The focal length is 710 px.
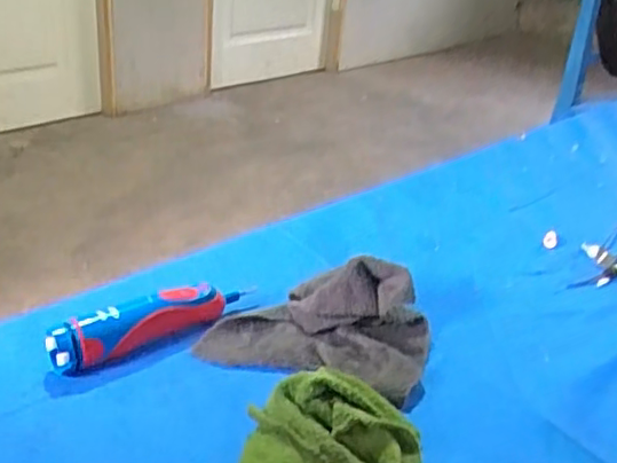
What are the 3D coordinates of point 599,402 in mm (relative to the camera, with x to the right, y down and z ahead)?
(192, 113, 479)

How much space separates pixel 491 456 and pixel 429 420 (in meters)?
0.044

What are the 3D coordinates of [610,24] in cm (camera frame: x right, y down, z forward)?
(70.5, -48.3, 169.8)

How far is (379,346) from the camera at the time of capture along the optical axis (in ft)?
1.623

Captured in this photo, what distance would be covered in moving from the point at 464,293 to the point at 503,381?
0.344ft

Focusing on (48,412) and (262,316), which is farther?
(262,316)

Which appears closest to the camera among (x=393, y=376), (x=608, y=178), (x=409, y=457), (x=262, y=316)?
(x=409, y=457)

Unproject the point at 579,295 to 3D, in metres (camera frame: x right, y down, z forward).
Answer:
(0.223, 0.052, 0.596)

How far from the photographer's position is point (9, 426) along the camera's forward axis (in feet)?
1.359

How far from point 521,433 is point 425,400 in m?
0.061

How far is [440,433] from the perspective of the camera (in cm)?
44.5

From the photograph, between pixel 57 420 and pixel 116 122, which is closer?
pixel 57 420

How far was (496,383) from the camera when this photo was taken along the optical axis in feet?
1.608

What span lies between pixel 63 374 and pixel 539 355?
331mm

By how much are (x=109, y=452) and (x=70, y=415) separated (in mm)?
42

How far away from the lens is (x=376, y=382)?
46.8 centimetres

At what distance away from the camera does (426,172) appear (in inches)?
30.47

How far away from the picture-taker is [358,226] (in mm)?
653

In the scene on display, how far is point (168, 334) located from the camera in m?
0.489

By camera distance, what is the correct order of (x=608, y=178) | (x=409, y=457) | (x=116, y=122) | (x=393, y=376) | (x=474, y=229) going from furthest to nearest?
(x=116, y=122) > (x=608, y=178) > (x=474, y=229) > (x=393, y=376) > (x=409, y=457)

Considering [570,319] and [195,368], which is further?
[570,319]

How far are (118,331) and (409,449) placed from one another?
20.2 centimetres

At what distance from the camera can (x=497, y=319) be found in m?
0.554
